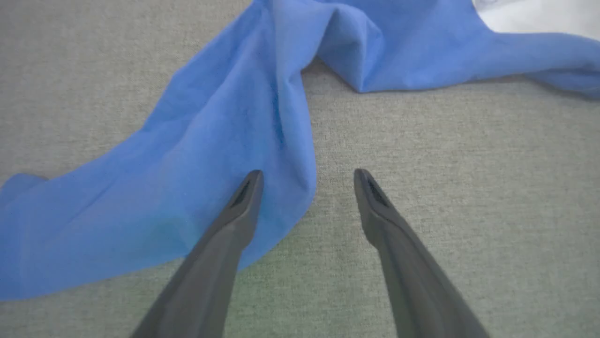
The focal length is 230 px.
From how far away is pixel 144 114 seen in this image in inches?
5.16

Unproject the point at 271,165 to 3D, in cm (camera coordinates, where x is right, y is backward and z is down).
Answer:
(-1.5, -12.9, 0.2)

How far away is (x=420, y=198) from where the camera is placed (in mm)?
125

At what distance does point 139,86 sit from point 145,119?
22 mm

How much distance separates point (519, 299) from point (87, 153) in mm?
249

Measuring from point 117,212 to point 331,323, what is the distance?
12.1 centimetres

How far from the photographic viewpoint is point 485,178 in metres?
0.129

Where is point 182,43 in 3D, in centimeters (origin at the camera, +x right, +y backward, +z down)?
(-7.2, -14.3, -7.3)

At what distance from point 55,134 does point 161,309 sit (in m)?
0.141

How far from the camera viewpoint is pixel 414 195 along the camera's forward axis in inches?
4.93

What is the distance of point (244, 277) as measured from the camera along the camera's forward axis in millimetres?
112

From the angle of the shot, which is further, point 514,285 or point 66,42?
point 66,42

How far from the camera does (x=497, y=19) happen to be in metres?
0.152

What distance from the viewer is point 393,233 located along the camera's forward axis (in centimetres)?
7.5

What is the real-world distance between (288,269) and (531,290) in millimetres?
134

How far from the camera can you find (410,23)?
5.35 inches

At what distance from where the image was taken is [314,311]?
0.365 ft

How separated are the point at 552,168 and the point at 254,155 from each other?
0.179 metres

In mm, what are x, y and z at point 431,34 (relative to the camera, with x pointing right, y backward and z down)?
(79, -135, -75)

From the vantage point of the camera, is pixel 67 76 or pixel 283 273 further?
pixel 67 76
